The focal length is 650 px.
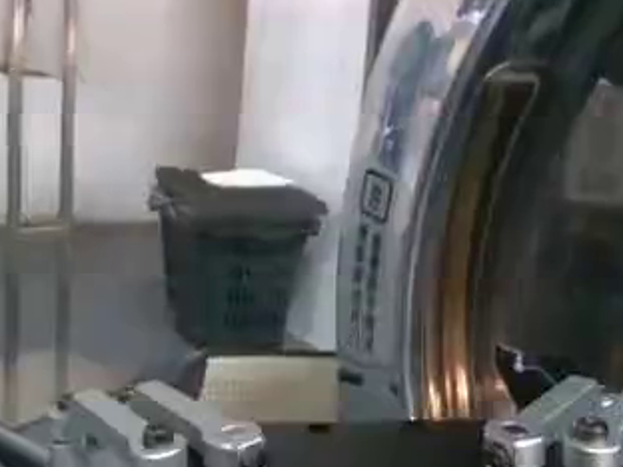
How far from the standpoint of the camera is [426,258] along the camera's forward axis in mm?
276

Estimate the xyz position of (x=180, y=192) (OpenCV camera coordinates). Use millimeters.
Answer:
(-336, -107, 1681)

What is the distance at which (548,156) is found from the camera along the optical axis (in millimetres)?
277

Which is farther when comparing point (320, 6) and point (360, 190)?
point (320, 6)

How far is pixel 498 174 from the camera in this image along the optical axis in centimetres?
27.1

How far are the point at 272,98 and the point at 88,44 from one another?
0.64m

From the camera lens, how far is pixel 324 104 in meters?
1.74

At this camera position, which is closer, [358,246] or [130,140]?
[358,246]

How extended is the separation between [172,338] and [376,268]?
62.86 inches

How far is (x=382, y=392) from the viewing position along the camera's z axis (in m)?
0.30

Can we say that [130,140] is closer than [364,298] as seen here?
No

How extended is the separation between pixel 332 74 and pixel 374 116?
146.9 cm

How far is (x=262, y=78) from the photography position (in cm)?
197.8

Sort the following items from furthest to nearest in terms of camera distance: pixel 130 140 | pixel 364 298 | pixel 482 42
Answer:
1. pixel 130 140
2. pixel 364 298
3. pixel 482 42

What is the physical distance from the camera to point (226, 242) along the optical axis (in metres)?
1.66

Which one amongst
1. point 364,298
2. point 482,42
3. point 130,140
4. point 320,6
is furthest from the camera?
point 130,140

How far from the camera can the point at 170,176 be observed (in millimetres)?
1805

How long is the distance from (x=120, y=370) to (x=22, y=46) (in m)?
0.76

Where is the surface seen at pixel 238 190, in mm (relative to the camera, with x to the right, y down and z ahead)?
(-192, -115, 1727)

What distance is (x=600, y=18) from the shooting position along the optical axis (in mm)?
240

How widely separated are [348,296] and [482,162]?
94 mm

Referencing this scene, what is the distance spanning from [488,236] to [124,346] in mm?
1580

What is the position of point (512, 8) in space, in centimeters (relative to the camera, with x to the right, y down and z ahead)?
(7.2, -8.0, 22.8)
